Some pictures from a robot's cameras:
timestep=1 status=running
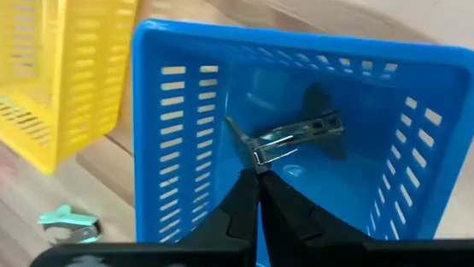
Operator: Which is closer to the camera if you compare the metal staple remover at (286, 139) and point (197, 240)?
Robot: point (197, 240)
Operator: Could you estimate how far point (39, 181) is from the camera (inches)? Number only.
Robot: 11.1
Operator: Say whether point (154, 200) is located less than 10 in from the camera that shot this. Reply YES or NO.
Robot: YES
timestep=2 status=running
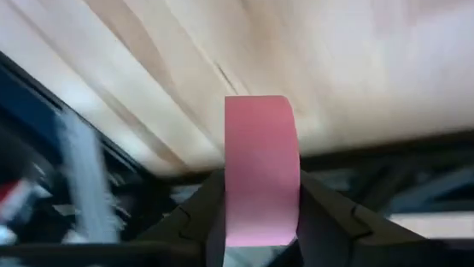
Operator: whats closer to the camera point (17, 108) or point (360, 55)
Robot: point (360, 55)
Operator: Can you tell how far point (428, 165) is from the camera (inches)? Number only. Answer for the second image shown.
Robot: 6.7
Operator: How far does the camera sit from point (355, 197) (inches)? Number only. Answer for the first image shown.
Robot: 5.6
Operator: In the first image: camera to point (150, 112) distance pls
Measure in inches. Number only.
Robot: 4.8
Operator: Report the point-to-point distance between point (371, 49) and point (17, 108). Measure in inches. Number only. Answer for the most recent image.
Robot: 10.8
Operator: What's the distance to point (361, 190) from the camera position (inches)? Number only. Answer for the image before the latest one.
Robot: 5.5
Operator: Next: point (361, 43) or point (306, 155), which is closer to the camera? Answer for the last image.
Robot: point (361, 43)
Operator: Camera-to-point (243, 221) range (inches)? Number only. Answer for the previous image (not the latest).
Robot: 2.6
